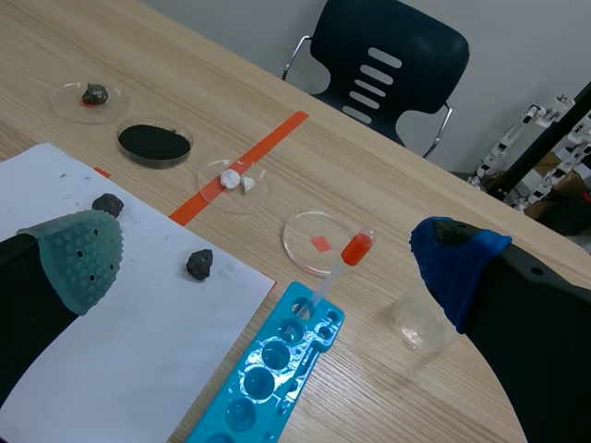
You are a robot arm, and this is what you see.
Between the rack seen at column 272, row 369 and point column 321, row 380, the more distant from the lens is point column 321, row 380.
The z-distance from the camera to point column 380, row 299 is 39.6 cm.
The depth of point column 83, row 179 is 37.6 cm.
